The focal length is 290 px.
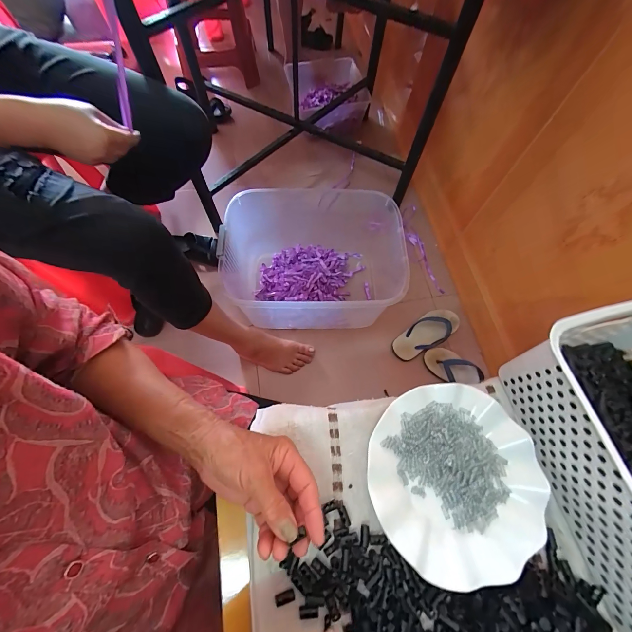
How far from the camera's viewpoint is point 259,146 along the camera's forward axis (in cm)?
120.6

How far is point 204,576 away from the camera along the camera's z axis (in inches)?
14.81

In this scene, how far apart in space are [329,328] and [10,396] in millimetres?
754

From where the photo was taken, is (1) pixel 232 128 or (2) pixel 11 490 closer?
(2) pixel 11 490

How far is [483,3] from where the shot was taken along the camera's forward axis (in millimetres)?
576

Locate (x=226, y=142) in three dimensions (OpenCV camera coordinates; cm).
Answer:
(-38.3, -73.9, 123.8)

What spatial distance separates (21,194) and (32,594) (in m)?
0.480

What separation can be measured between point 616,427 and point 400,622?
283 millimetres

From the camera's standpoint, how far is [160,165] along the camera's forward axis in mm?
589

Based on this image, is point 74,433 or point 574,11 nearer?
point 74,433

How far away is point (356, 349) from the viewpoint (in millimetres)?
901

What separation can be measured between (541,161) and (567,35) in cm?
22.7

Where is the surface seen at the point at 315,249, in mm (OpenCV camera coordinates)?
(-1, -224, 980)

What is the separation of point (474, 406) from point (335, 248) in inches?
30.16

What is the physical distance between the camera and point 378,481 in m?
0.310

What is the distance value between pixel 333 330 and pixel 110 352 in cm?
65.5

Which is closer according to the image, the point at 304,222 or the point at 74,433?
the point at 74,433

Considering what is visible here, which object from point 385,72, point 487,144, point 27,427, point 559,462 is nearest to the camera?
point 27,427

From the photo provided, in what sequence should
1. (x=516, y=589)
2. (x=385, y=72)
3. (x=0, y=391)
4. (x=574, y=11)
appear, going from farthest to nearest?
(x=385, y=72) > (x=574, y=11) > (x=516, y=589) > (x=0, y=391)

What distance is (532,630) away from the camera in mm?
251

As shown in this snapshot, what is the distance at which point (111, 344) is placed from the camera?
0.312 meters

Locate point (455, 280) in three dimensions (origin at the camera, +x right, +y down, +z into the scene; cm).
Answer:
(48.8, -12.5, 101.3)

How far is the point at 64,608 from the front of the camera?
0.714 ft
